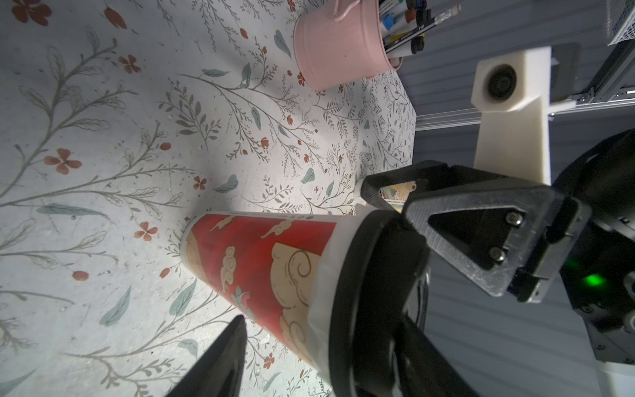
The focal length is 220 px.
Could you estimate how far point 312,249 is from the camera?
0.318ft

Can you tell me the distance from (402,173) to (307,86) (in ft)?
0.692

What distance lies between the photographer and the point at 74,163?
0.140 m

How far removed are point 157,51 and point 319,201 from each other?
249 millimetres

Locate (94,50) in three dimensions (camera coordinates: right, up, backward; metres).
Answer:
(-0.145, 0.090, -0.145)

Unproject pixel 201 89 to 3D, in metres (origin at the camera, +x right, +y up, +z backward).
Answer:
(-0.103, 0.092, -0.200)

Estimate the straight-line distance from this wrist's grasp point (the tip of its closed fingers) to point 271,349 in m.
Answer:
0.239

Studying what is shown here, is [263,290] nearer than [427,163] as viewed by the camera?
Yes

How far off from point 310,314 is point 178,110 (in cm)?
18.7

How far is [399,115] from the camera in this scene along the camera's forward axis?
25.56 inches

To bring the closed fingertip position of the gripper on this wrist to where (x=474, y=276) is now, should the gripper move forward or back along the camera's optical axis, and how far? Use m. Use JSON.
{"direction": "forward", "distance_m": 0.026}

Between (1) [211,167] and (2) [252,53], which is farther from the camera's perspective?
(2) [252,53]

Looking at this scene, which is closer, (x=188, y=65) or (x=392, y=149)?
(x=188, y=65)

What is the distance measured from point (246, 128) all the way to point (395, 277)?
8.42 inches

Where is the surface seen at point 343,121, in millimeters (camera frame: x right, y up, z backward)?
(48, 130, -400)

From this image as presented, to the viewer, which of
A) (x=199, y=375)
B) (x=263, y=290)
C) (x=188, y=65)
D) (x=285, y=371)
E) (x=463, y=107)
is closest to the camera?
(x=199, y=375)

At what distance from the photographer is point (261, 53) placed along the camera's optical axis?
9.82 inches

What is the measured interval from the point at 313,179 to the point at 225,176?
144 millimetres

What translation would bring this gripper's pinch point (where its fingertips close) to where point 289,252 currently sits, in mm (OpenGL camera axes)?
(-13, 27, -10)

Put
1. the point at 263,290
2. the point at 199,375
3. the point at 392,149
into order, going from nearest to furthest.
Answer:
the point at 199,375 → the point at 263,290 → the point at 392,149

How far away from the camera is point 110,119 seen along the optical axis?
6.02 inches

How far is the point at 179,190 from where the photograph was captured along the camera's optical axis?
0.190m

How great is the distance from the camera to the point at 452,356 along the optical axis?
69.8cm

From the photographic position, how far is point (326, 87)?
1.071 feet

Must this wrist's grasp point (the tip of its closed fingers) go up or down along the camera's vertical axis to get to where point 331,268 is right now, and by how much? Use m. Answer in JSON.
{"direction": "up", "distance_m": 0.025}

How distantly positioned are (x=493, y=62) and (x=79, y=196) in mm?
275

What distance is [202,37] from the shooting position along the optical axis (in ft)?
0.651
